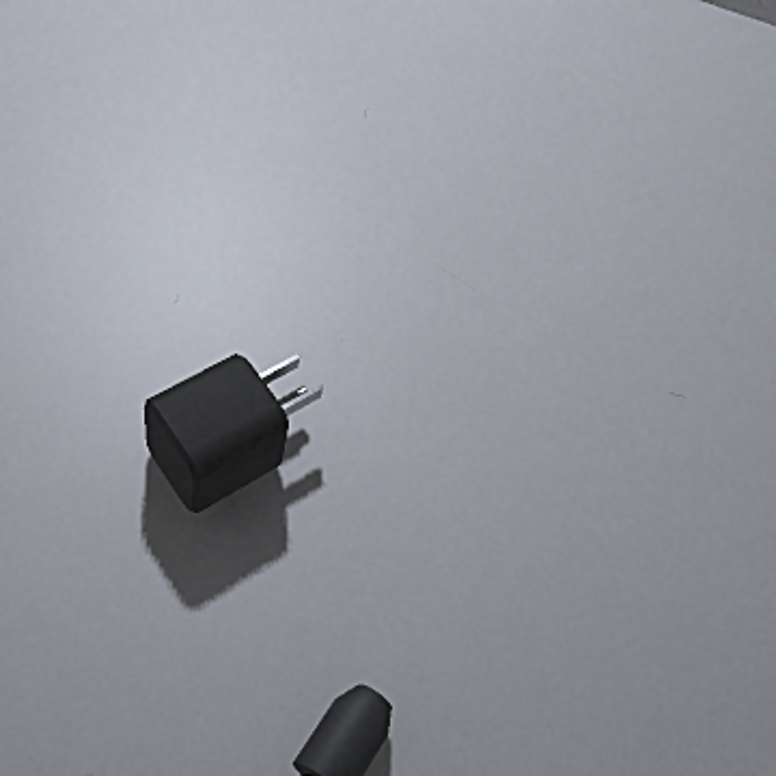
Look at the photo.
end effector tip to the plug at (348, 736) distance - 16 centimetres.
end effector tip to the plug at (220, 427) distance - 18 centimetres.
remaining end effector advance to the spot at pixel (177, 611) - 16 centimetres.
the spot at pixel (317, 673) distance from fingertips - 18 centimetres.
required lateral move for the spot at pixel (177, 611) - Left.
